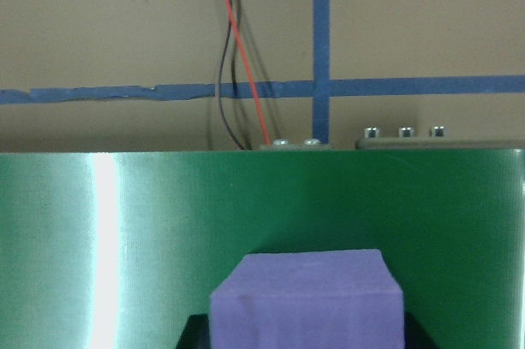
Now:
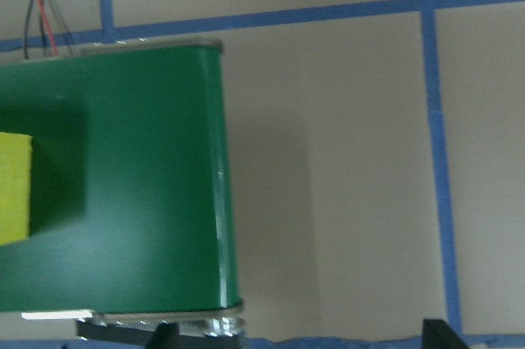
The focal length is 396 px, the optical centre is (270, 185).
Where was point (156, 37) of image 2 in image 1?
[385, 96]
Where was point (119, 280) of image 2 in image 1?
out of view
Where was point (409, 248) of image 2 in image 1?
out of view
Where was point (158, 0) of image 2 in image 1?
[393, 49]
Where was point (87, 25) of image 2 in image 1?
[294, 74]
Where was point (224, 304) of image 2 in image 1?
out of view
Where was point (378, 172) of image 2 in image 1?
out of view
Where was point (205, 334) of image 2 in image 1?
out of view
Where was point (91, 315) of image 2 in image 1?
out of view
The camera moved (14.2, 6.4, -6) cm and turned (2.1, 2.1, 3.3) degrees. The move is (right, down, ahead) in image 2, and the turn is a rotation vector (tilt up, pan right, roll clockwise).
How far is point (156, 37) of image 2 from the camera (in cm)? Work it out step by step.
Match in image 1: (385, 96)
Lens distortion: small
Without the rotation = (385, 96) rotated by (-2.1, -2.1, -3.3) degrees = (364, 106)
Parallax in x = 364 - 156 = 208 px
Pixels from centre = 364 - 270 = 94 px
Depth = (focal length · move right - pixels from centre · move ahead) / parallax = (396 · 14.2 - 94 · (-6)) / 208 = (5623.2 - (-564)) / 208 = 6187.2 / 208 = 29.7 cm
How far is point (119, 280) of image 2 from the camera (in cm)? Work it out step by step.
Match in image 1: out of view, so can't triangulate
Estimated depth ≈ 23.2 cm
